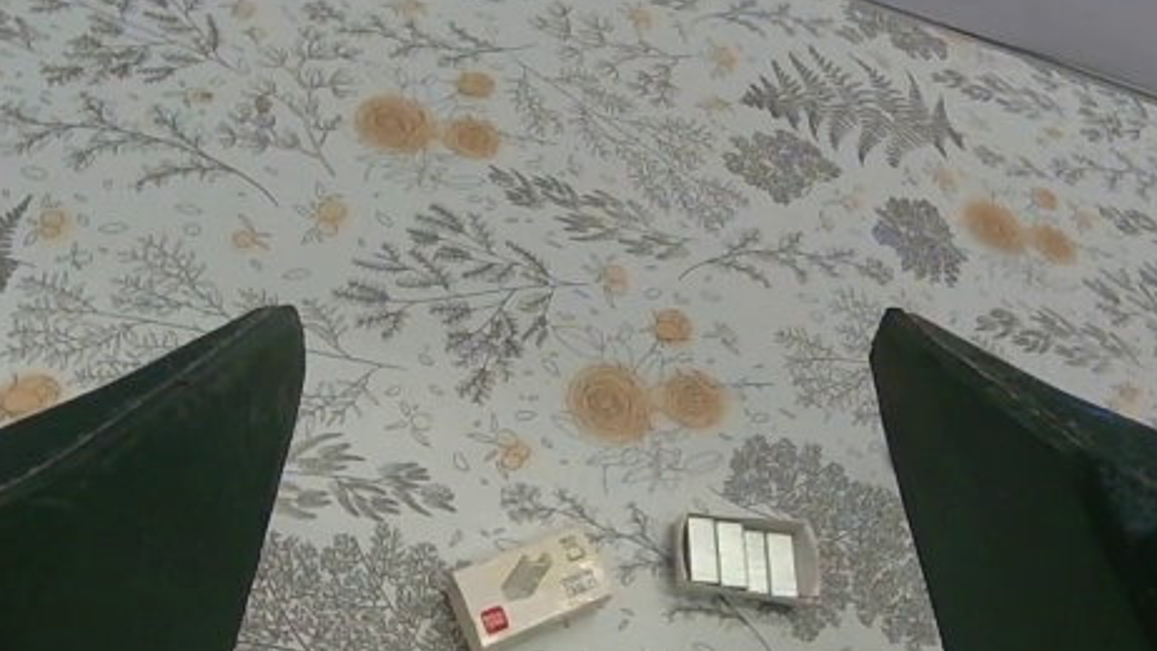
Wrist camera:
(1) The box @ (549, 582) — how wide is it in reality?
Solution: About 3.0 centimeters
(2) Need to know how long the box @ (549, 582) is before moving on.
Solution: About 5.6 centimeters
